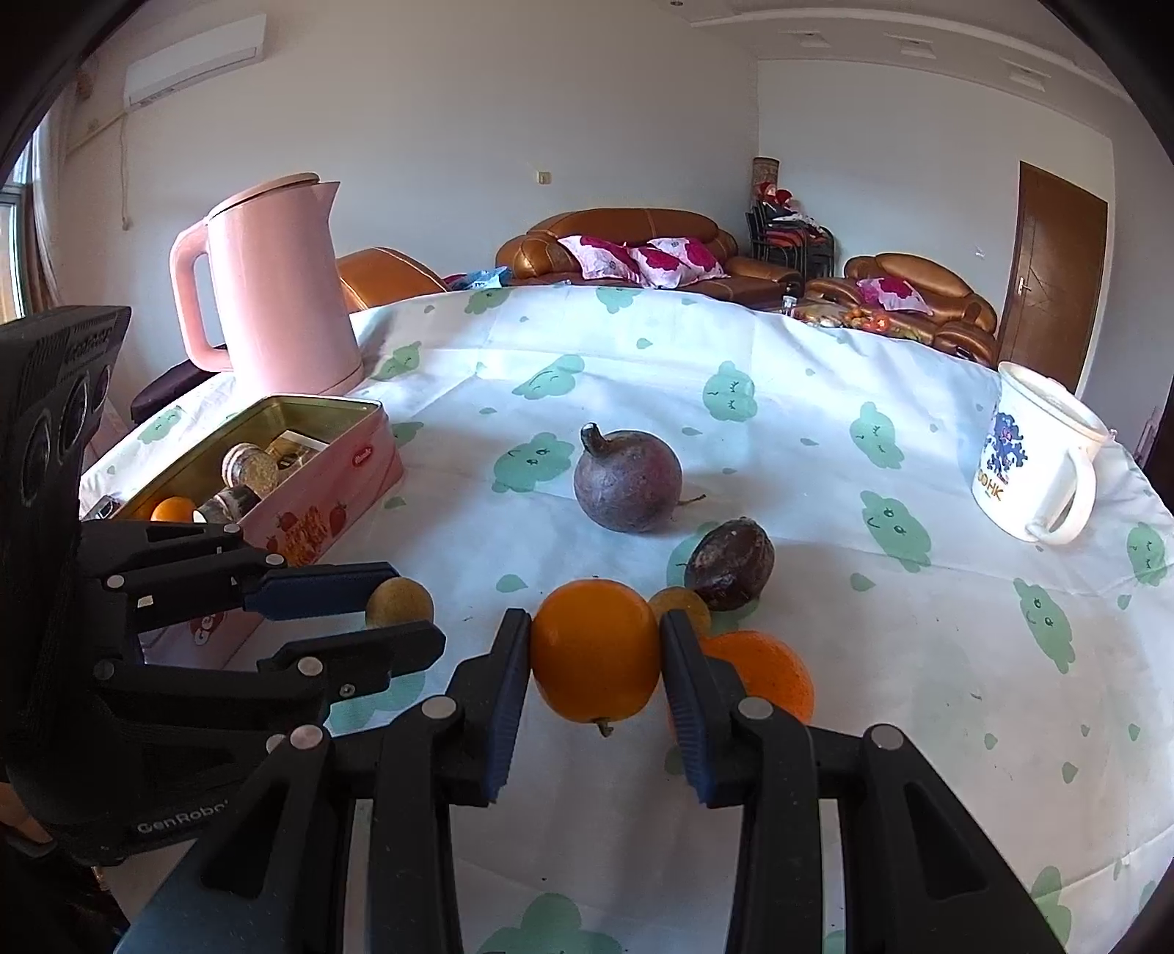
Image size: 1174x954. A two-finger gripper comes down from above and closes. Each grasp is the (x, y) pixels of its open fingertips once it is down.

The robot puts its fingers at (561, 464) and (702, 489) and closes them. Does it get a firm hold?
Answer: Yes

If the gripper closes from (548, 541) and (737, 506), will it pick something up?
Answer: No

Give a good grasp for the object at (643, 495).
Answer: [[537, 500], [711, 469]]

